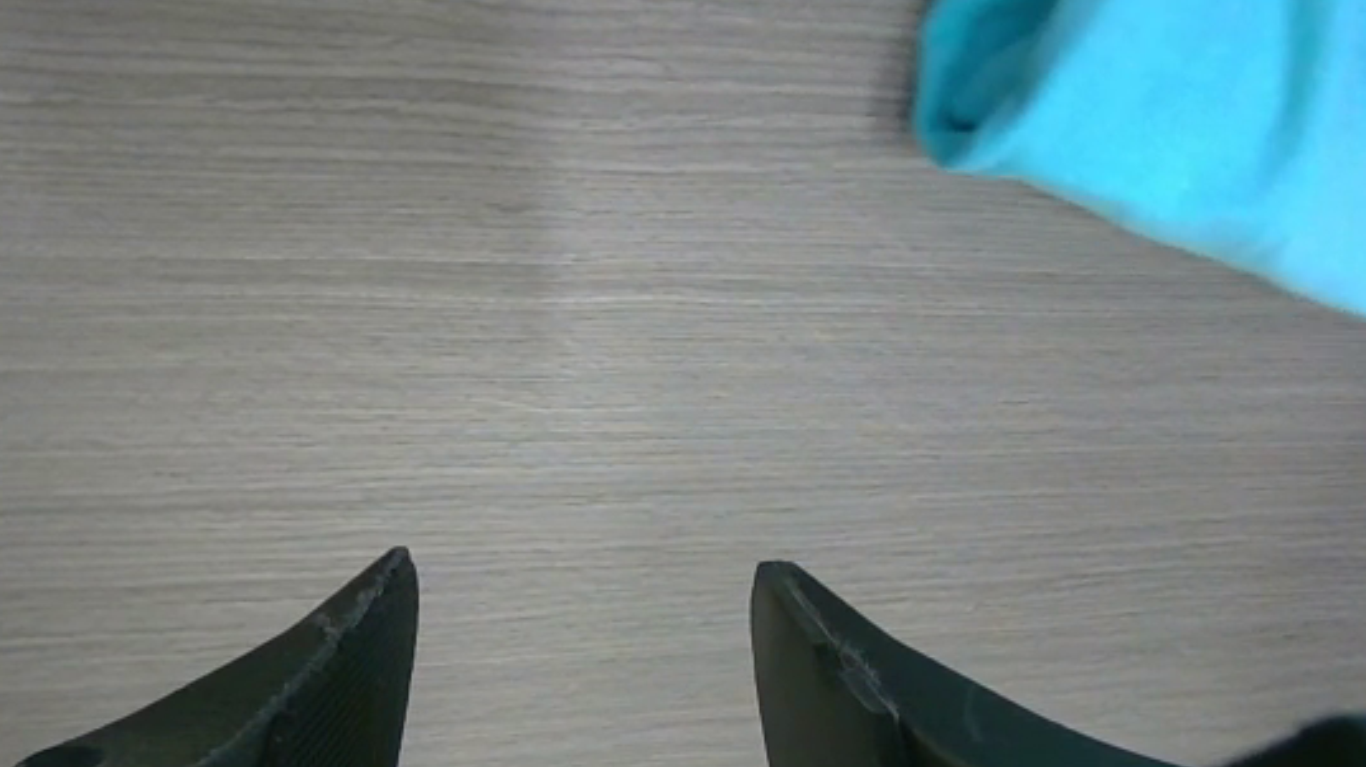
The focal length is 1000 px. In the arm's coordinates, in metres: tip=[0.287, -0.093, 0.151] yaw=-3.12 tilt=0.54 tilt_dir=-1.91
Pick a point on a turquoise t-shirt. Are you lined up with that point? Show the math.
Turquoise t-shirt: pixel (1222, 64)
Where the gripper would land: (493, 337)
Gap right in the image: about 0.188 m
Gap up in the image: about 0.071 m
Image right, in the arm's axes = (cos(yaw), sin(yaw)) = (cos(-3.12), sin(-3.12)) = (-1.000, -0.022)
Image up, in the arm's axes = (-sin(yaw), cos(yaw)) = (0.022, -1.000)
Move = gap right * image right + gap up * image up = 0.188 * (-1.000, -0.022) + 0.071 * (0.022, -1.000) = (-0.186, -0.075) m
Goal = tip + move = (0.287, -0.093) + (-0.186, -0.075) = (0.101, -0.168) m
Distance to move = sqrt((-0.186)^2 + (-0.075)^2) = 0.201 m
Lined up (within 0.02 m)? 0.201 >= 0.02, so no
